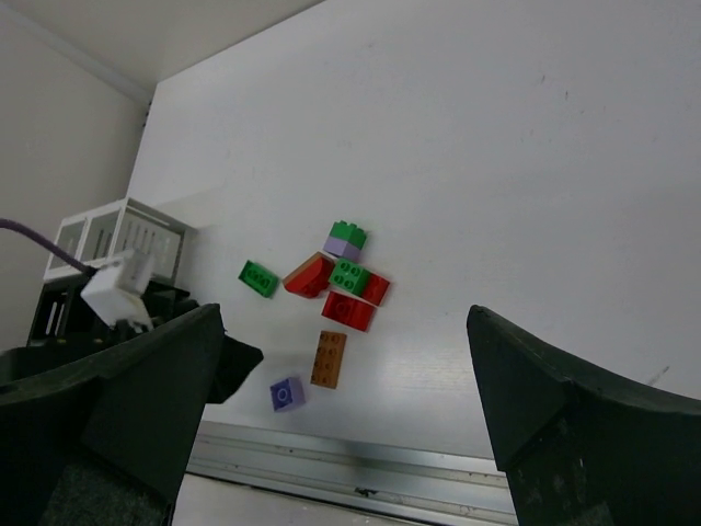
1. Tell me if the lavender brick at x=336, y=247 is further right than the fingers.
No
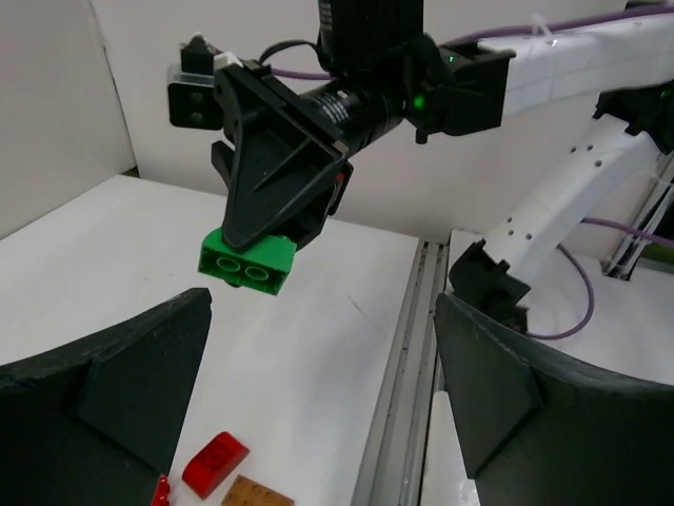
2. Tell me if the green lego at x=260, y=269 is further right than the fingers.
No
